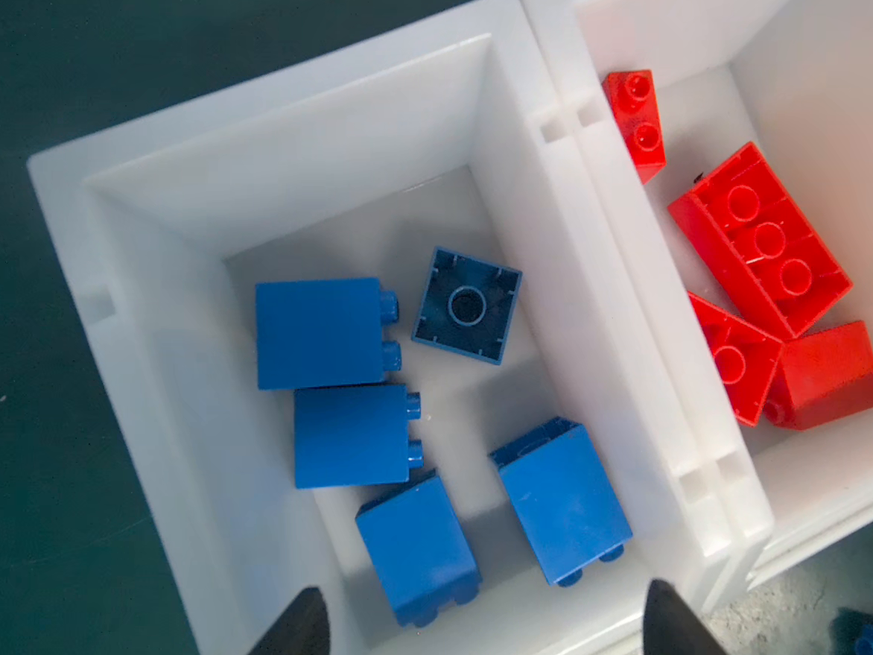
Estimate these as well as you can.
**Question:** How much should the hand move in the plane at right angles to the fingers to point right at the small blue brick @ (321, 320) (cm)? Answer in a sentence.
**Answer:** The alignment correction needed for the small blue brick @ (321, 320) in the tool frame is 5 cm left and 1 cm up.

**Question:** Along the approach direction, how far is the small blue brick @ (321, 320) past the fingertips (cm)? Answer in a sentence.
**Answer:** The small blue brick @ (321, 320) lies ahead of the gripper tips, along the gripper axis, by 8 cm.

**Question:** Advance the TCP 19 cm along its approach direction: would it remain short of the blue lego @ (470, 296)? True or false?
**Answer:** false

